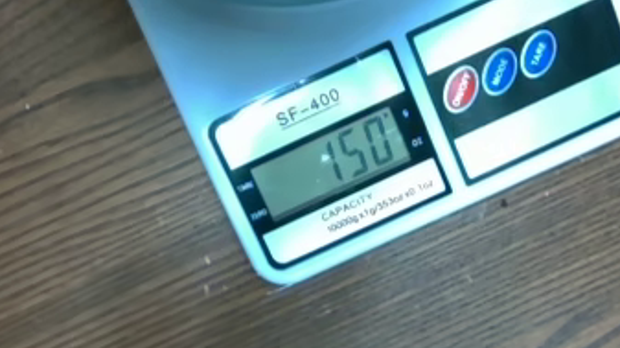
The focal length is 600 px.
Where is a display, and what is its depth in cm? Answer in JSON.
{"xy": [359, 150], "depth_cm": 20.5}
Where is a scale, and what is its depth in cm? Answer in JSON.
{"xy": [379, 104], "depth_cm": 20.3}
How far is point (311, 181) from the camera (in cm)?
20.6
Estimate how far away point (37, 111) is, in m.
0.221
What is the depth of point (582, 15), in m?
0.201
